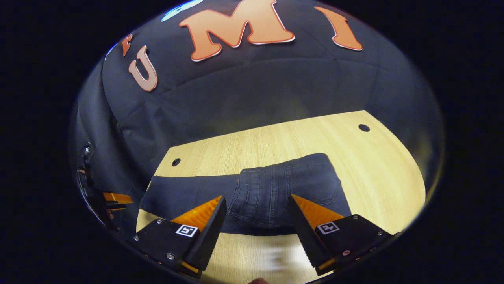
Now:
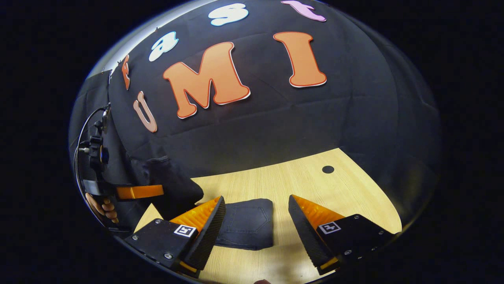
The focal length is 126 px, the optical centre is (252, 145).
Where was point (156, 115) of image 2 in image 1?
[159, 66]
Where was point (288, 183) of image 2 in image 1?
[330, 138]
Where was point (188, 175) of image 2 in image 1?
[197, 139]
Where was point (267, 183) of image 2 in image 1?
[306, 140]
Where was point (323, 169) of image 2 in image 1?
[360, 127]
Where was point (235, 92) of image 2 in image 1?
[276, 35]
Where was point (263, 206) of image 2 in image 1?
[324, 162]
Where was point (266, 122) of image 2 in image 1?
[307, 69]
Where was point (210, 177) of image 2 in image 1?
[226, 136]
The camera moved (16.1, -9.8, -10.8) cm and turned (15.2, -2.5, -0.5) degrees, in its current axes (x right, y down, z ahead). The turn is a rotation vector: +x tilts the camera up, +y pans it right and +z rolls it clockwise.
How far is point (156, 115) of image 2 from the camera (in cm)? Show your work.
Match in image 1: (159, 66)
Lens distortion: too large to triangulate
Depth by eye ≈ 53.2 cm
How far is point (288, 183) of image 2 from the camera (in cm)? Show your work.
Match in image 1: (330, 138)
Lens distortion: too large to triangulate
Depth by eye ≈ 51.4 cm
